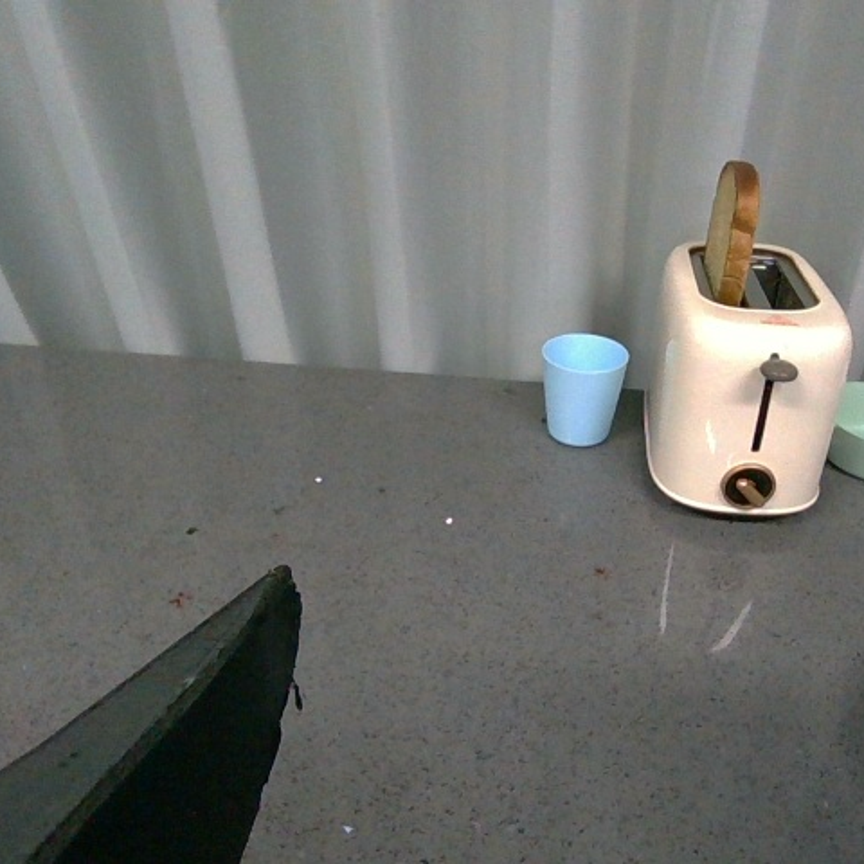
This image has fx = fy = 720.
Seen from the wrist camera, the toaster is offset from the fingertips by 0.144 m to the right.
